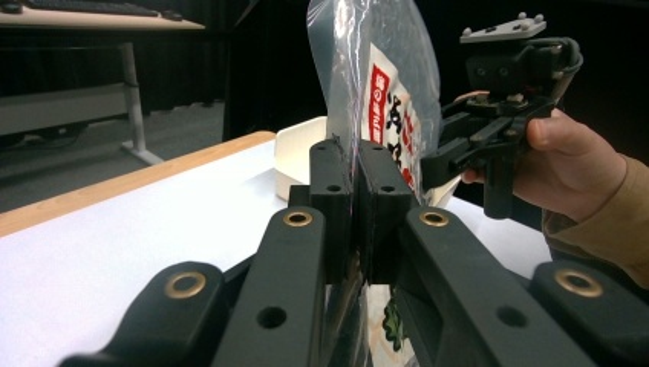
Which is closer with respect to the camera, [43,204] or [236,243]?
[236,243]

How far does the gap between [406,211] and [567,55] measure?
25.5 centimetres

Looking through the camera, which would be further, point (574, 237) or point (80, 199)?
point (80, 199)

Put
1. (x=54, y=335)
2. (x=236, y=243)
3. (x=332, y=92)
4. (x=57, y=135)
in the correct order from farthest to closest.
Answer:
(x=57, y=135), (x=236, y=243), (x=54, y=335), (x=332, y=92)

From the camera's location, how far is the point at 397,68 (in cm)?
14.8

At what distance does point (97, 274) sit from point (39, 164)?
1.767m

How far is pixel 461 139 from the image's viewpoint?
226mm

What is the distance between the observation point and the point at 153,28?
122.4cm

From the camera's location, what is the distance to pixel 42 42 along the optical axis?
0.896 meters

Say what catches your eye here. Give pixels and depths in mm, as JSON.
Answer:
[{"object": "bag", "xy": [383, 83], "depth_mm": 139}]

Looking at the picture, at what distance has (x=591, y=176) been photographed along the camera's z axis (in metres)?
0.262

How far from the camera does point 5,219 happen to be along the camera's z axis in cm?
38.0

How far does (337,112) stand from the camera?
11.3 centimetres

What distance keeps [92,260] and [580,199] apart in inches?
17.99

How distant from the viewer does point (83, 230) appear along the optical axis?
365 millimetres

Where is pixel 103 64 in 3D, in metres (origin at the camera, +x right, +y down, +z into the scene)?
(-1.115, -0.600, 1.660)

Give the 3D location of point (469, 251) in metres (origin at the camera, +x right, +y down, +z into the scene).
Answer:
(0.028, 0.013, 0.065)

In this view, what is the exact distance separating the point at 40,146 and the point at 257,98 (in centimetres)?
126.3
